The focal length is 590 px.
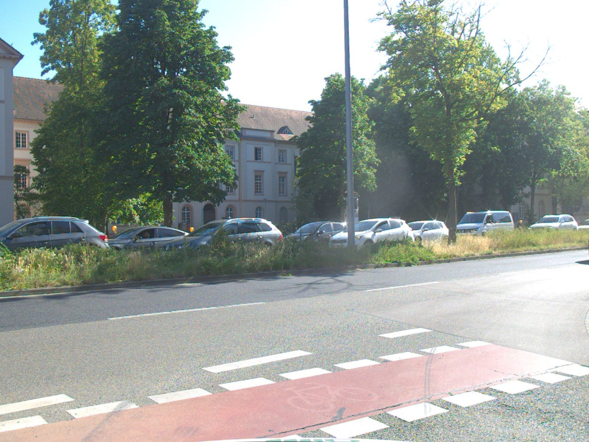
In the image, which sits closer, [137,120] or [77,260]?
[77,260]

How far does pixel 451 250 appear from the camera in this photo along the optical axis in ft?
75.9

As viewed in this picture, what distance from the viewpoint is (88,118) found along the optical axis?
39.4 m

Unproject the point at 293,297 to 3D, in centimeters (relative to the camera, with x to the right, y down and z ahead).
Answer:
(-3, 150, 1229)

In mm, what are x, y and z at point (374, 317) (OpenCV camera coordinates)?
(1310, 1515, 9835)

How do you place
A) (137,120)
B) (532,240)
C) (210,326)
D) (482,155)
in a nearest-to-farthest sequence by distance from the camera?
1. (210,326)
2. (532,240)
3. (137,120)
4. (482,155)

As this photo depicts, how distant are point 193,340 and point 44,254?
700 cm

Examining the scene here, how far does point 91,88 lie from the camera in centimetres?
4384

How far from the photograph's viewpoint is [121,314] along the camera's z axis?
9.75m

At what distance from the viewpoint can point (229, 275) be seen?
50.4 feet

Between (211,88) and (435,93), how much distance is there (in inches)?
694

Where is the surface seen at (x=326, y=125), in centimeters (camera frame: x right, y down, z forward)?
(235, -678, 4411)

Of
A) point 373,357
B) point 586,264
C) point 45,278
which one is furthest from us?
point 586,264

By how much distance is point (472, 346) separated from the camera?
24.8 feet

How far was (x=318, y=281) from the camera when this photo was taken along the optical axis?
601 inches

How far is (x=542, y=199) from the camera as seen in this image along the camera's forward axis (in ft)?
249

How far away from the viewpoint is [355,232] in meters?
23.9

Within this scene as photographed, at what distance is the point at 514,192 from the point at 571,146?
7917 mm

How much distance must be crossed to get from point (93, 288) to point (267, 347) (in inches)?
267

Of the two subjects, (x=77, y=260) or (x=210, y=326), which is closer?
(x=210, y=326)

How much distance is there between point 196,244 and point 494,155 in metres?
42.6

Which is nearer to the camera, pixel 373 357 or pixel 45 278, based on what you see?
pixel 373 357

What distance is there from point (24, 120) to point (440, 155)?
173 ft
